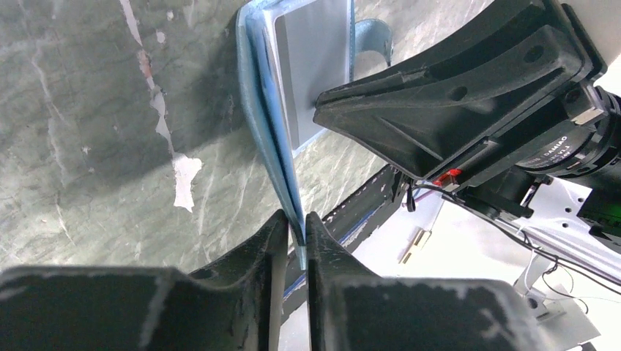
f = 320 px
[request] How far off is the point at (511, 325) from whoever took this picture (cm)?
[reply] 3.2cm
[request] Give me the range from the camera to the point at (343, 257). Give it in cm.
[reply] 8.9cm
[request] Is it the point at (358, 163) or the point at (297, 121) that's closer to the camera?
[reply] the point at (297, 121)
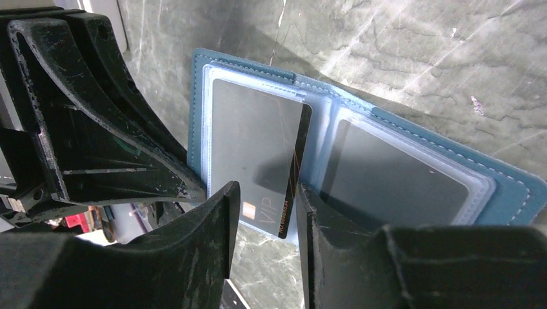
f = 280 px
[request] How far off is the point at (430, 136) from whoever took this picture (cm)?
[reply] 9.7cm
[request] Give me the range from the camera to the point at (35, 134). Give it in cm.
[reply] 14.0cm
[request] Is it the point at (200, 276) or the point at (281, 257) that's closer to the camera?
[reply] the point at (200, 276)
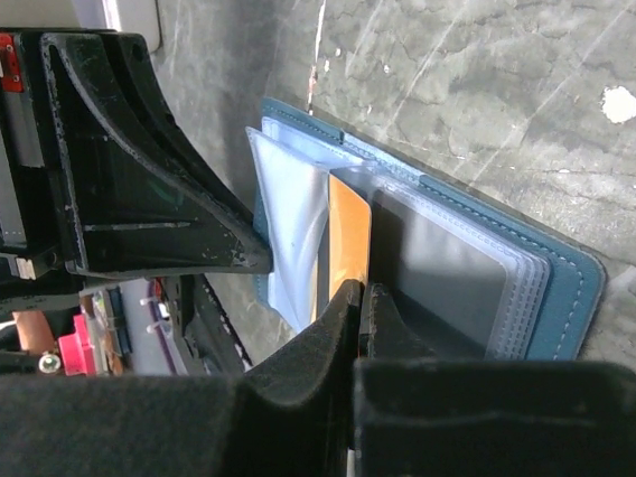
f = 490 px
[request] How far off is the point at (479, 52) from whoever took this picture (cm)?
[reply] 11.5cm
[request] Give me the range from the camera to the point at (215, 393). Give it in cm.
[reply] 3.5cm
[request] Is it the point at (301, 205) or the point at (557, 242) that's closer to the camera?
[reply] the point at (557, 242)
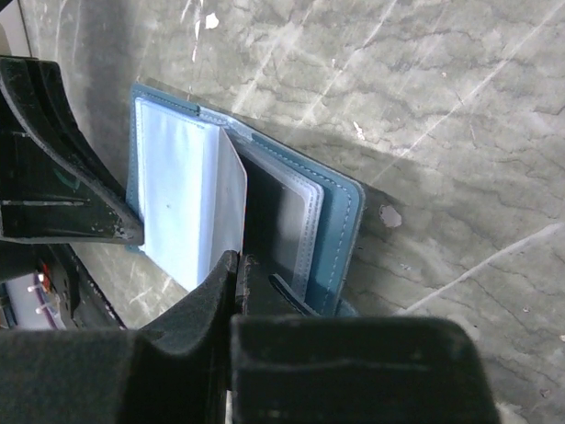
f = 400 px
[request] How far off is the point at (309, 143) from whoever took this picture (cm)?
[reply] 14.9cm
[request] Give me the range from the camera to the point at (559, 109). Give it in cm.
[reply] 9.6cm
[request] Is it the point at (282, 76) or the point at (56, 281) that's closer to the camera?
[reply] the point at (282, 76)
